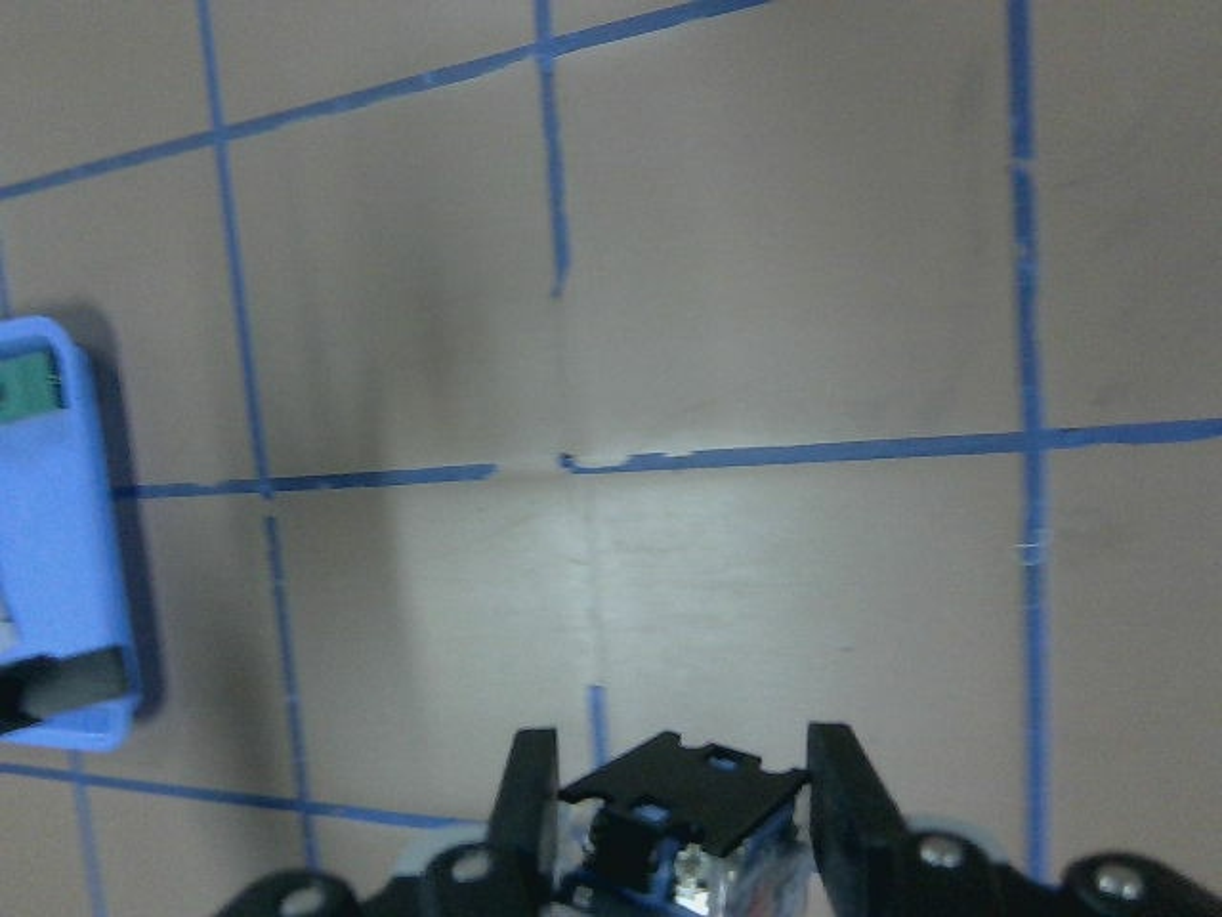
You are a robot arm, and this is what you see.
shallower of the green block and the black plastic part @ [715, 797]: black plastic part
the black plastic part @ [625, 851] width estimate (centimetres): 1.1
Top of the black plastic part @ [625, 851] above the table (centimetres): 36.0
